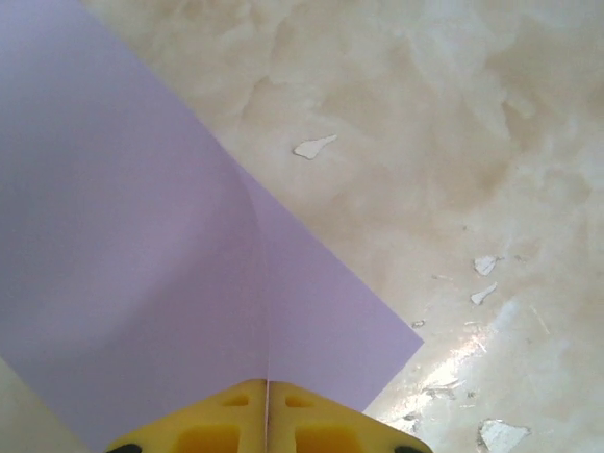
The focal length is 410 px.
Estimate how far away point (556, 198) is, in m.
0.145
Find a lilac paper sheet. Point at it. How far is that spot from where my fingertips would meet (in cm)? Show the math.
Where the fingertips would meet: at (267, 402), depth ≈ 9.4 cm
Lilac paper sheet: at (111, 252), depth ≈ 13.5 cm
Forward = object depth - fingertip depth = 13.5 - 9.4 = 4.1 cm
Right of the fingertips ≈ -5.1 cm
Down from the fingertips ≈ -3.5 cm
Total distance = sqrt(forward^2 + right^2 + down^2) = sqrt(4.1^2 + (-5.1)^2 + (-3.5)^2) = 7.4 cm
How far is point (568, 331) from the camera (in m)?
0.139
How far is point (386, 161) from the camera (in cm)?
14.4
